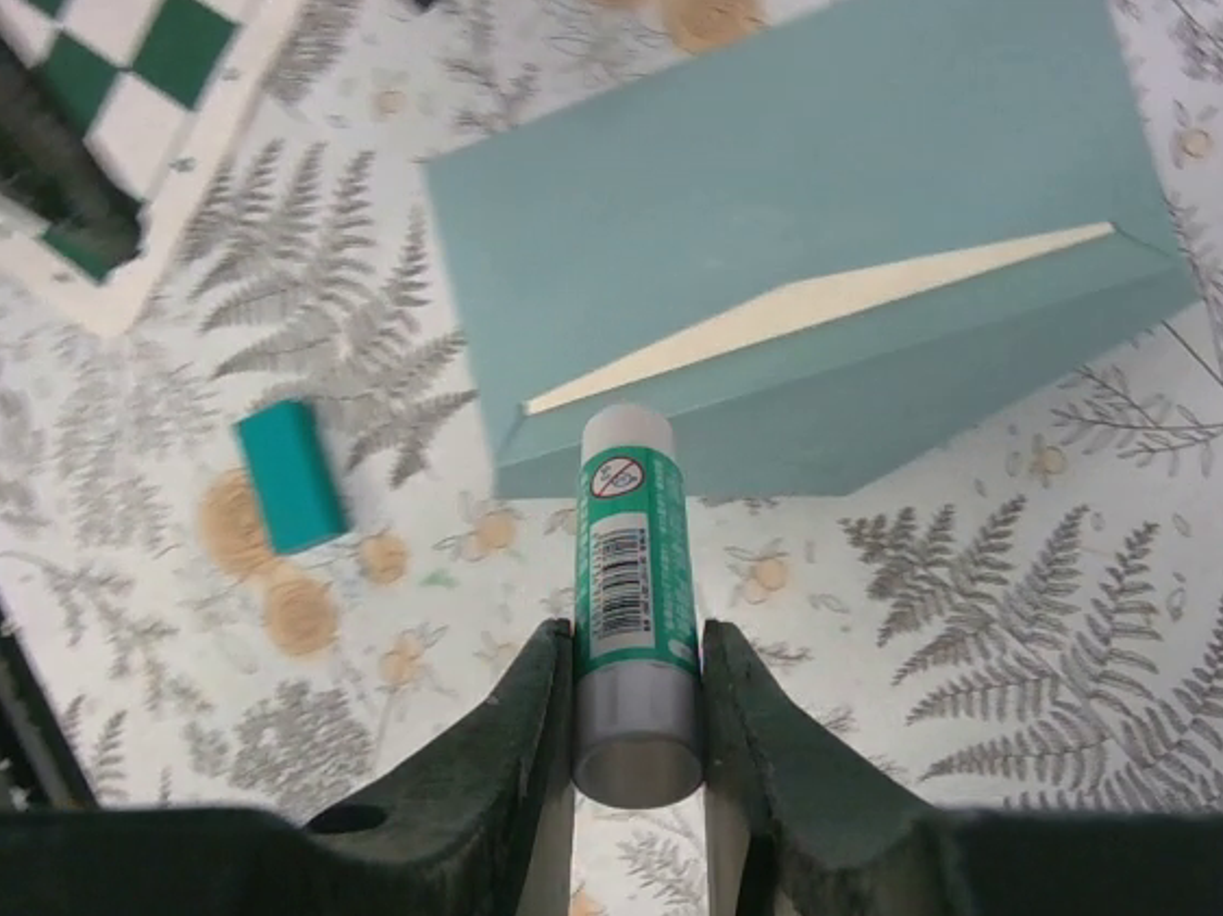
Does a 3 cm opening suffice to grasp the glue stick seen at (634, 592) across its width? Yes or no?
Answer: yes
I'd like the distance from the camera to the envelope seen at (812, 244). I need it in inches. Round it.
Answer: Close to 12 in.
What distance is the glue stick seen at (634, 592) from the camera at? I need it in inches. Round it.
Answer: Around 6 in.
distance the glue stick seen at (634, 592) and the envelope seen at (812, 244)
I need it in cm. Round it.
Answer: 19 cm
